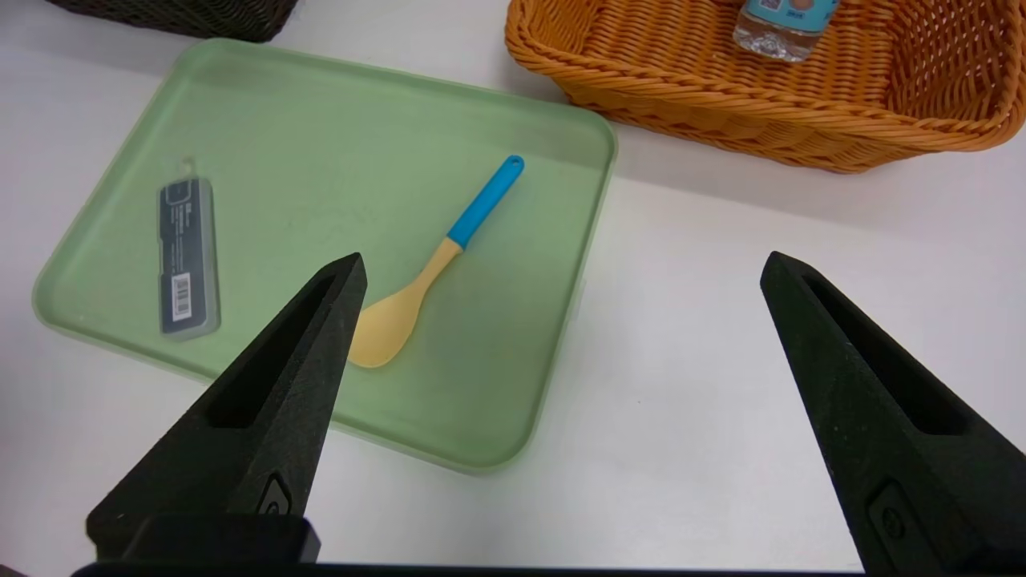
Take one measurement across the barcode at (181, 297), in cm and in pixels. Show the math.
Physical size ≈ 3.3 cm
Opposite edges: (181, 274), (182, 320)
Size in pixels = √((182 − 181)² + (320 − 274)²) = 46 px
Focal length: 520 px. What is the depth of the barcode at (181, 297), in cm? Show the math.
Distance from the camera = focal length × physical size ÷ size in pixels = 520 × 3.3 ÷ 46 = 37.3 cm
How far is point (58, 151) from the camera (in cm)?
43.7
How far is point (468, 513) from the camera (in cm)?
31.0
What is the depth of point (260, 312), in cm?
36.6
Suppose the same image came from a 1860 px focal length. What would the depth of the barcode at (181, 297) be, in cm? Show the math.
Distance from the camera = focal length × physical size ÷ size in pixels = 1860 × 3.3 ÷ 46 = 133.4 cm
